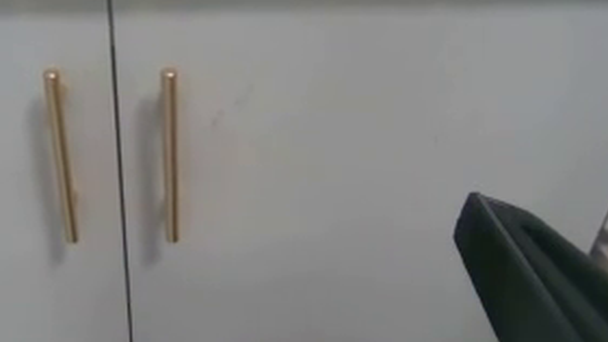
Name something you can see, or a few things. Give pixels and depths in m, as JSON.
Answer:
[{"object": "cabinet doors", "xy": [107, 265], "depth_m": 0.590}]

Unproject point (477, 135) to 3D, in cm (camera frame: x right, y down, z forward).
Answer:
(12.7, -2.5, 58.7)

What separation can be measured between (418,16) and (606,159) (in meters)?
0.21

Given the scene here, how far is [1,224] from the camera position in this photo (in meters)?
0.55

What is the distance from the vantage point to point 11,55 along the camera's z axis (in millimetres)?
470

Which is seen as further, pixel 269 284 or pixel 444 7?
pixel 269 284

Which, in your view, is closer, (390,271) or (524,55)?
(524,55)

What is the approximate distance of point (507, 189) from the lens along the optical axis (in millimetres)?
620

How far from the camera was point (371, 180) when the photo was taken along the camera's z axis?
1.941 ft

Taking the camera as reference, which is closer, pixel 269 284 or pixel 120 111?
pixel 120 111

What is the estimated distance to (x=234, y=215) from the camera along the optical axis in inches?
23.06

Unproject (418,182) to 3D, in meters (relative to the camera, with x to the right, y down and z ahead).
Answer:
(0.087, 0.011, 0.602)

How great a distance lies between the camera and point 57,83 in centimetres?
47.6

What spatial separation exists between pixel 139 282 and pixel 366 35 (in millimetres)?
279

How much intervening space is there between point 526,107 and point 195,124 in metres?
0.25

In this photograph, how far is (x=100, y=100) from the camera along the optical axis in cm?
50.3

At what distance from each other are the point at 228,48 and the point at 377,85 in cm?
11.4

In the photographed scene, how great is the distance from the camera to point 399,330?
0.70 m
